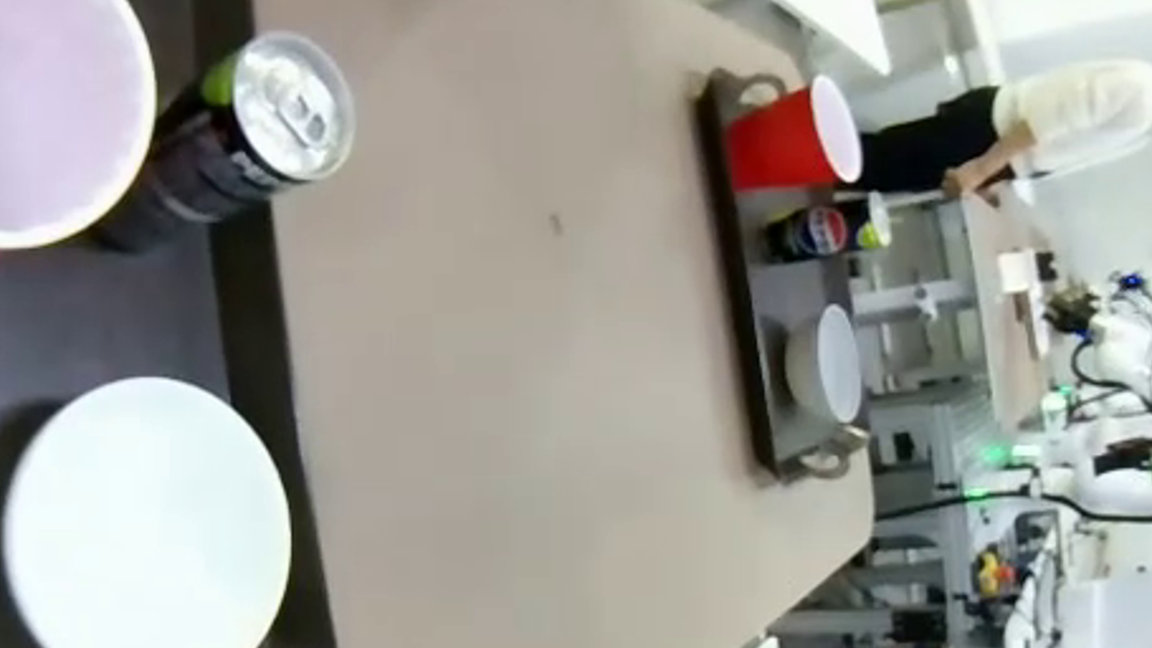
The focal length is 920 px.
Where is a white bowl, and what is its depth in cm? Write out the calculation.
Pixel: (821, 350)
Endpoints: (815, 322), (831, 422)
Apparent span = √((831 - 815)² + (422 - 322)²) = 101 px
True span ≈ 9.6 cm
Distance from the camera = focal length × true span / apparent span = 920 × 9.6 / 101 = 87.4 cm
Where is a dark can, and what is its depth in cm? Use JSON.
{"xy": [264, 127], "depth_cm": 27.4}
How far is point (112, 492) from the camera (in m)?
0.291
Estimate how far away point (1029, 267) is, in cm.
270.2
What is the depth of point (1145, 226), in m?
3.412
